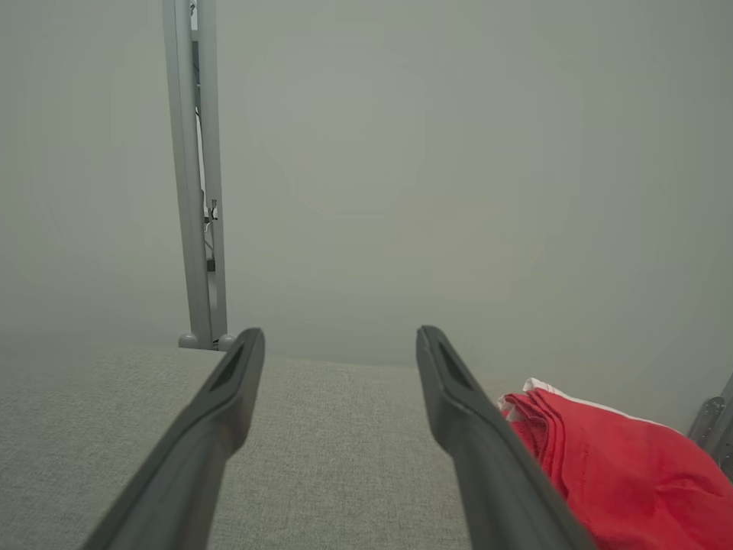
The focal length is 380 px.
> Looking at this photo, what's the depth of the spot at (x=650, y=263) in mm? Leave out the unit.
670
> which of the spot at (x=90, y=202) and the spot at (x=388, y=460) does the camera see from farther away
spot at (x=90, y=202)
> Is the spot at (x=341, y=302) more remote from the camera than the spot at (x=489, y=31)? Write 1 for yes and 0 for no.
1
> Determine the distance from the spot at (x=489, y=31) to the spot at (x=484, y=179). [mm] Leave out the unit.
208
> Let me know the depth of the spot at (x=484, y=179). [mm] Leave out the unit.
641
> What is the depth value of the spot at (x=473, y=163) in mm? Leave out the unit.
634
